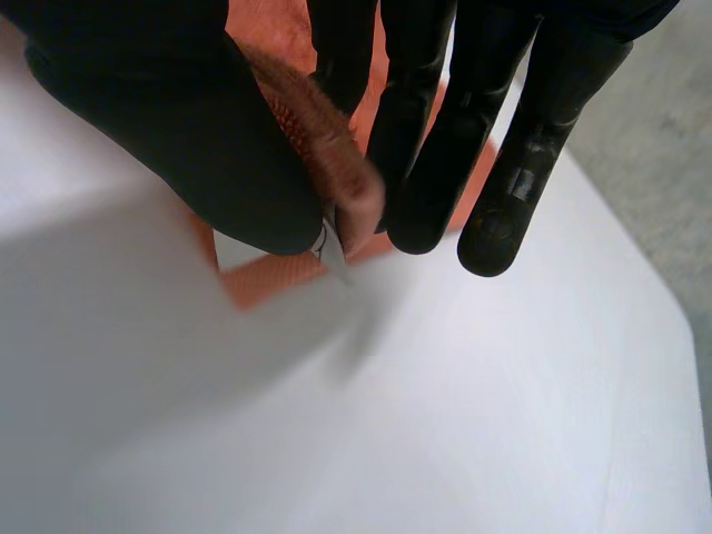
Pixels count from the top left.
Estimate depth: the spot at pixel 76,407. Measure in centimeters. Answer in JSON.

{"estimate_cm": 12.9}

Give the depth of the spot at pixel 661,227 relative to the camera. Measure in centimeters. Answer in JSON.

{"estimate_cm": 57.1}

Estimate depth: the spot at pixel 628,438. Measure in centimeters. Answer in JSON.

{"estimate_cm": 30.0}

